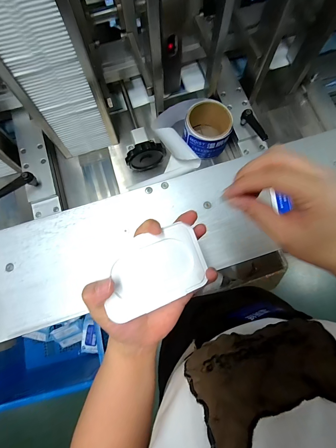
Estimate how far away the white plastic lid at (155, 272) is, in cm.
26.1
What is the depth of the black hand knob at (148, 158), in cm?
48.3
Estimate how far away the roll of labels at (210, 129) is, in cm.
49.9
